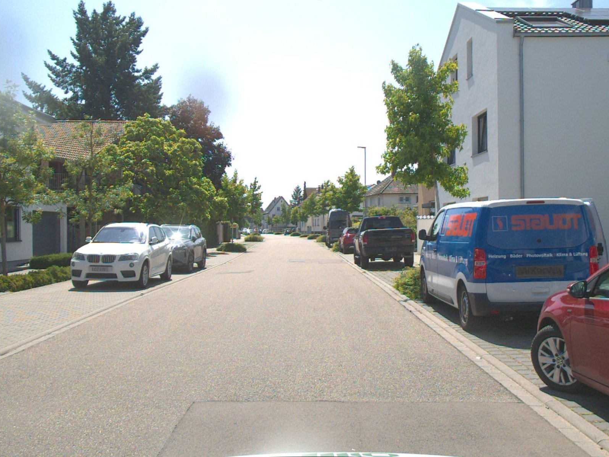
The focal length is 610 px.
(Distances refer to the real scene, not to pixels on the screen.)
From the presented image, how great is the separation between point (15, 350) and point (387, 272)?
579 inches

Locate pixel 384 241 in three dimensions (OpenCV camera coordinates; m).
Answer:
(2.98, 0.47, 22.91)

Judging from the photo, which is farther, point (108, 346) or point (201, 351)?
point (108, 346)

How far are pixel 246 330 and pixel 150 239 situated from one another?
359 inches

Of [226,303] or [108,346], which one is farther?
[226,303]

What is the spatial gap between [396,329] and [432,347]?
1421mm

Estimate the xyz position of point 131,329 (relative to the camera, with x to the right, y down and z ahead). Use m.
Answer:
(-2.72, 1.51, 9.71)

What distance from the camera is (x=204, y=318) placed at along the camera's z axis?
10.6 m

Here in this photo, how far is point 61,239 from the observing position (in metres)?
33.4

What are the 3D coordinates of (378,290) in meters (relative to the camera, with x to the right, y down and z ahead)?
(1.81, 1.45, 15.00)

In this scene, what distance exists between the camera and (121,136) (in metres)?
41.0

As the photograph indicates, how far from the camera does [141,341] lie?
28.7ft

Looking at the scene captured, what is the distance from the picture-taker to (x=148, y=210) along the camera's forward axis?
124 feet

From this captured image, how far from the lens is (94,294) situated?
579 inches

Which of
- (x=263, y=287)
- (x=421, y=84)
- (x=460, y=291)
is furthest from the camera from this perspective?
(x=263, y=287)

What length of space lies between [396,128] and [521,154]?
270 inches

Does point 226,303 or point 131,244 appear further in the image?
point 131,244

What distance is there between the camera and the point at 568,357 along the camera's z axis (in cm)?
570

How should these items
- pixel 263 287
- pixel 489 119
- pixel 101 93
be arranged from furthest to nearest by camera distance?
pixel 101 93, pixel 489 119, pixel 263 287

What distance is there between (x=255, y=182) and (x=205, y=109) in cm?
2024

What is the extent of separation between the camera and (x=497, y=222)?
862 cm

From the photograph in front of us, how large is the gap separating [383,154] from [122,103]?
46747 mm

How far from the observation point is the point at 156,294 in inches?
600
